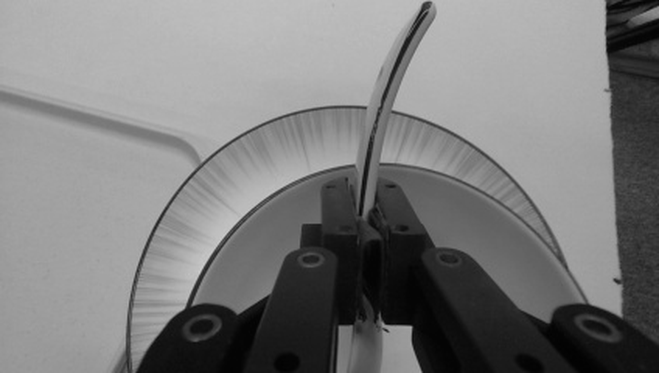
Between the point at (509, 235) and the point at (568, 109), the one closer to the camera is the point at (509, 235).
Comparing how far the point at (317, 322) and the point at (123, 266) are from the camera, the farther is the point at (123, 266).
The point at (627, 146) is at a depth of 993 mm.
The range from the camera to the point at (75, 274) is 174 mm.
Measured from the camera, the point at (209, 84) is 232 mm away.
